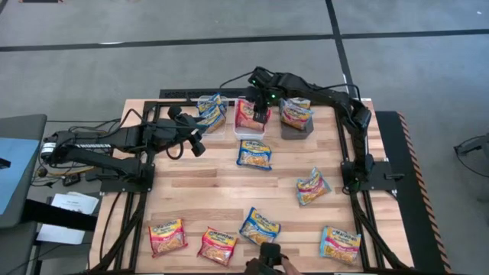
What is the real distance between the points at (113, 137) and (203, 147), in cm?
25.7
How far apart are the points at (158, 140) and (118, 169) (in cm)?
30.4
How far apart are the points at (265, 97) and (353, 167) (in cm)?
42.7
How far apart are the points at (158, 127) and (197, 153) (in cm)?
16.5
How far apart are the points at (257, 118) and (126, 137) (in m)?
0.452
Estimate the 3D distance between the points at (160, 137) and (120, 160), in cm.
32.7
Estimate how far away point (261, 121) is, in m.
0.927
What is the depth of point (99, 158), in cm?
81.6
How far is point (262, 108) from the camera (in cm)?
94.4
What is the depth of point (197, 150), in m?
0.768
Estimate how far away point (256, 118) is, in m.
0.920
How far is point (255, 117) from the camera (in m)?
0.923
